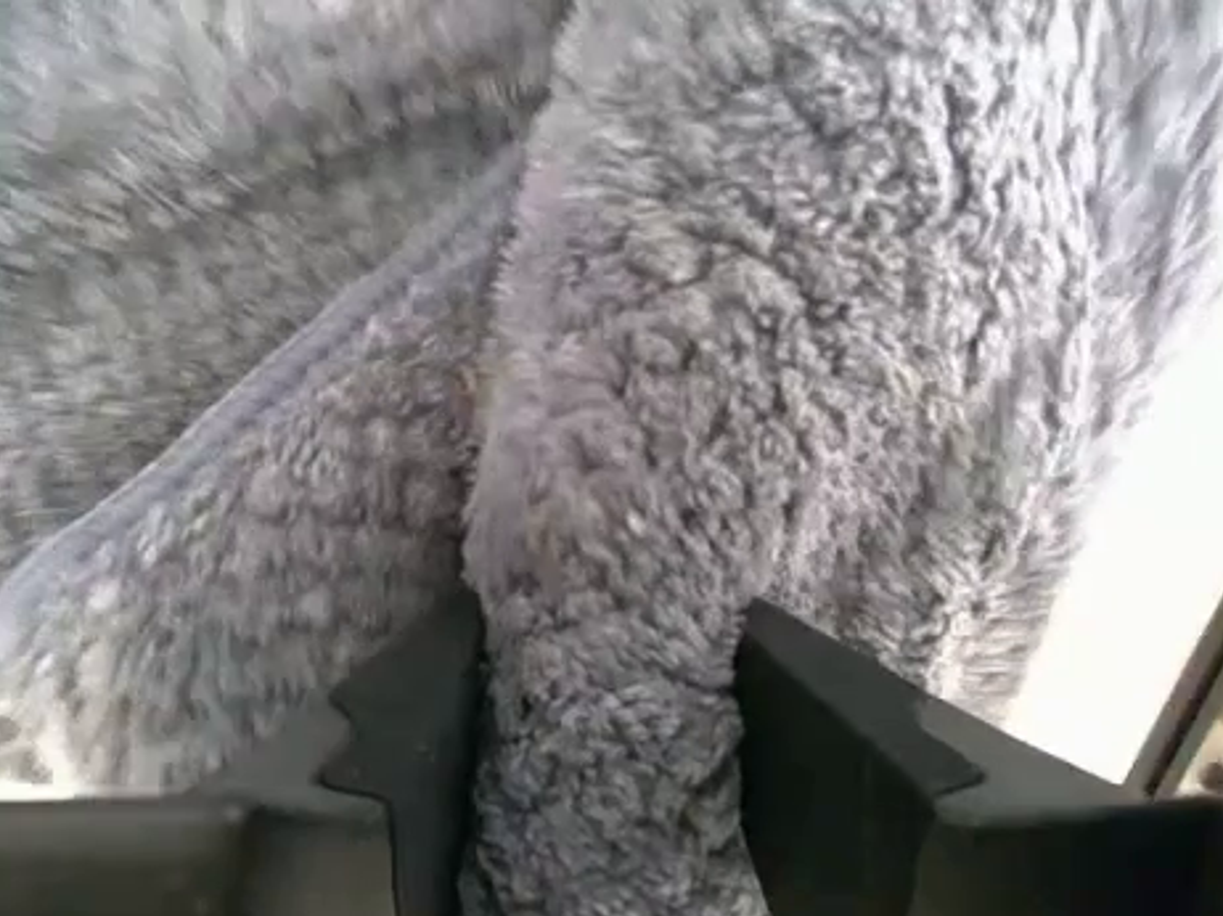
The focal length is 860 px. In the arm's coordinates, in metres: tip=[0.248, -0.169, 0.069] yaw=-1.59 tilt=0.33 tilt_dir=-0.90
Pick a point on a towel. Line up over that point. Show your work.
Towel: pixel (599, 665)
Spot straight below the gripper: (605, 635)
Gap right in the picture ≈ -0.005 m
Gap up in the picture ≈ 0.002 m
Picture right, in the arm's axes = (cos(yaw), sin(yaw)) = (cos(-1.59), sin(-1.59)) = (-0.019, -1.000)
Picture up, in the arm's axes = (-sin(yaw), cos(yaw)) = (1.000, -0.019)
Move = gap right · picture right + gap up · picture up = -0.005 · (-0.019, -1.000) + 0.002 · (1.000, -0.019) = (0.002, 0.005) m
Target = tip + move = (0.248, -0.169) + (0.002, 0.005) = (0.250, -0.164) m
Length of the move = √(0.002² + 0.005²) = 0.005 m
Lined up already (within 0.02 m)? 0.005 < 0.02, so yes
